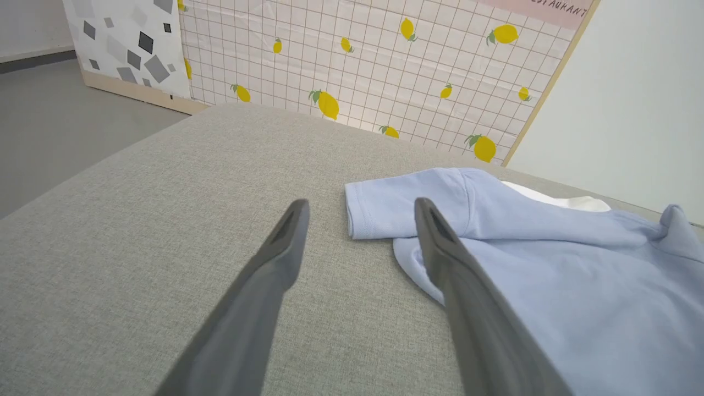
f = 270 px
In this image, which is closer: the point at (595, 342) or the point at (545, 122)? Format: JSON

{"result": "point at (595, 342)"}

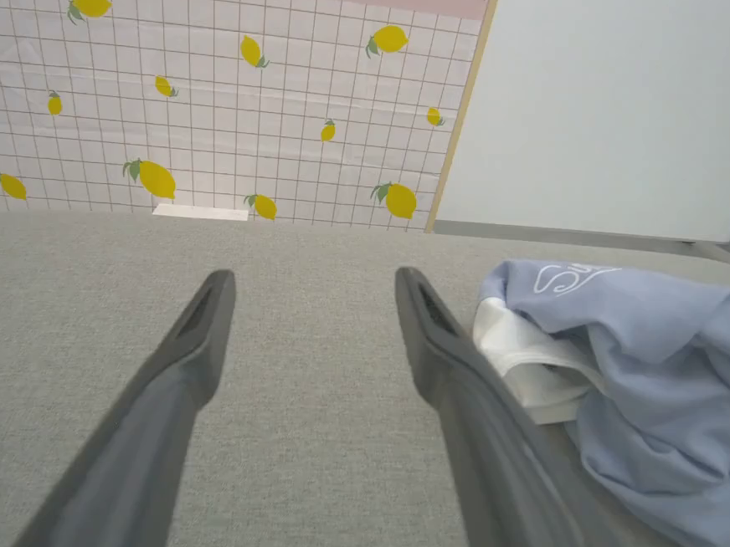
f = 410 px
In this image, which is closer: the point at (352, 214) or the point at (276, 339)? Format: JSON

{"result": "point at (276, 339)"}

